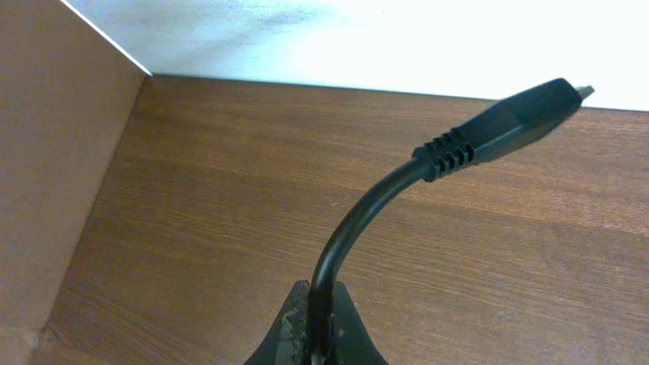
Who's closer to the camera, the white wall at pixel column 407, row 41 or the spot at pixel column 66, row 127? Tell me briefly.
Looks like the white wall at pixel column 407, row 41.

Is the brown side panel at pixel column 51, row 152 more distant from the camera than 8 inches?
Yes

What depth would a depth sensor at the camera report for the spot at pixel column 415, row 16? In inches, please. Answer in a sentence.
I'd say 13 inches.

Depth estimate for the spot at pixel column 489, row 319, please. In inches, please. Tell me briefly.
Roughly 14 inches from the viewpoint.

The spot at pixel column 249, row 21 vs the spot at pixel column 48, row 281: is the first one nearer the camera?
Yes

Find the distance between the spot at pixel column 68, row 80 and the camera. In inches, please. Tell me briefly.
Close to 18 inches.

